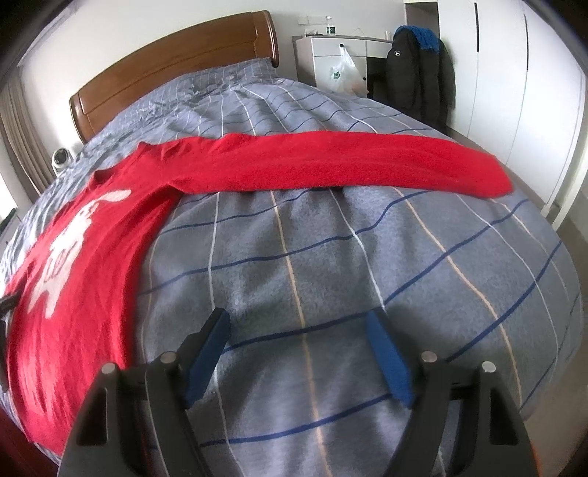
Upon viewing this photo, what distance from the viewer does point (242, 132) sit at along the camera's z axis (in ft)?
0.952

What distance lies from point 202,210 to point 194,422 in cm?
15.3

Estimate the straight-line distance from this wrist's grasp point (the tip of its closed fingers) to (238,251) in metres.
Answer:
0.054

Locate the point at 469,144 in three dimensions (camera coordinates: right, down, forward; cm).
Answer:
(132.4, -82.8, 121.0)

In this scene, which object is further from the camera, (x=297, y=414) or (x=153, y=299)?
(x=153, y=299)

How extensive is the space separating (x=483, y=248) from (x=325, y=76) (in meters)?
1.533

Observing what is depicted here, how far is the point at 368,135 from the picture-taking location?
20.6 centimetres

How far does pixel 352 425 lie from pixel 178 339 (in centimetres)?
9.8

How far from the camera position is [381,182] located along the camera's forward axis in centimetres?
16.0

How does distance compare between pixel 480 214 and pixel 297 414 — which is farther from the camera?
pixel 480 214

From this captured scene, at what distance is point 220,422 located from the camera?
8.1 cm

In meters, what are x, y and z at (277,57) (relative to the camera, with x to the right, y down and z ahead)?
(-0.147, -1.426, 1.196)

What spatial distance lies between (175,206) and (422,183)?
0.721 ft

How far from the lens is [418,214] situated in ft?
0.433

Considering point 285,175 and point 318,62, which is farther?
point 318,62

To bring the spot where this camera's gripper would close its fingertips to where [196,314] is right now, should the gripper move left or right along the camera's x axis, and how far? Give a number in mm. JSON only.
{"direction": "left", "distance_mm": 57}

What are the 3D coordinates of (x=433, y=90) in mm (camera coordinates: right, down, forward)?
(964, -1150, 1077)

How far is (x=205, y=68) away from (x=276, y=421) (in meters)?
1.779

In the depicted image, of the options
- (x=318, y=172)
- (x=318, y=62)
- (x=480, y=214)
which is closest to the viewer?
(x=480, y=214)

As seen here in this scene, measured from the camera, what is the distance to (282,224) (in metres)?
0.154

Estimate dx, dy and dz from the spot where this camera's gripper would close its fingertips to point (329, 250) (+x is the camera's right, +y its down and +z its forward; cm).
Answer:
(1.8, -3.8, 0.7)

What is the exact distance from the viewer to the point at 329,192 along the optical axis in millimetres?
174

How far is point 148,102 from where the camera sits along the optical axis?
0.901m

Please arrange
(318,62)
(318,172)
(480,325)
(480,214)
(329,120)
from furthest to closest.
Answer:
(318,62) → (329,120) → (318,172) → (480,214) → (480,325)

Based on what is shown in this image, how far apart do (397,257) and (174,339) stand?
0.135 metres

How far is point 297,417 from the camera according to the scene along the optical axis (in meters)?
0.080

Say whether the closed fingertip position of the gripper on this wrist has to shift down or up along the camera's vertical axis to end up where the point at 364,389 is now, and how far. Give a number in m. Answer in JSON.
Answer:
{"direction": "down", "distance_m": 0.023}
